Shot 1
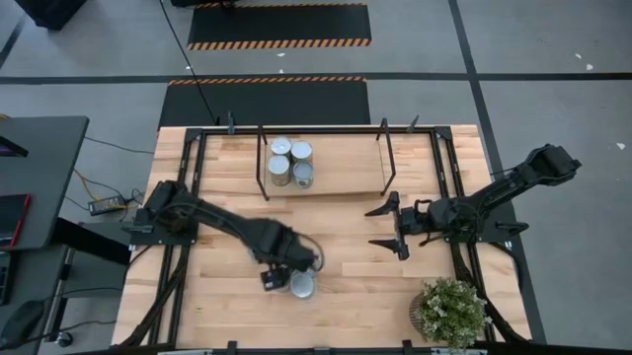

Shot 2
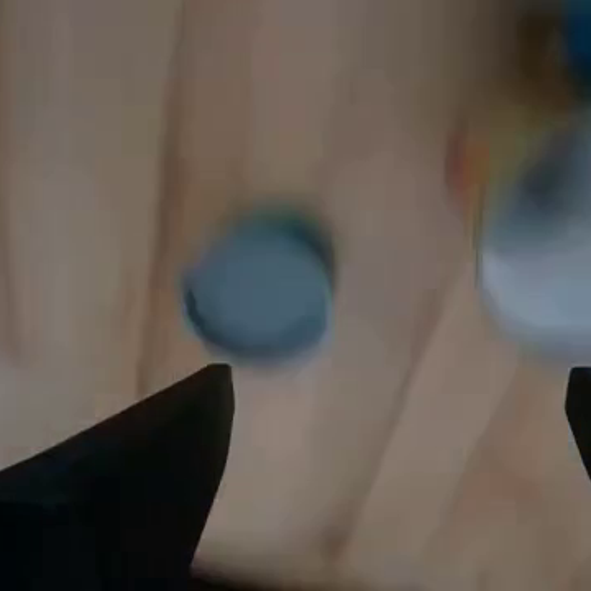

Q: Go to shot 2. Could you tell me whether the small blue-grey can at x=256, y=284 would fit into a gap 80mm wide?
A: Yep.
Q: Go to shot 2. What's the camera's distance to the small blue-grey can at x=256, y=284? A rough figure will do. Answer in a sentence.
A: I'd estimate 217mm.
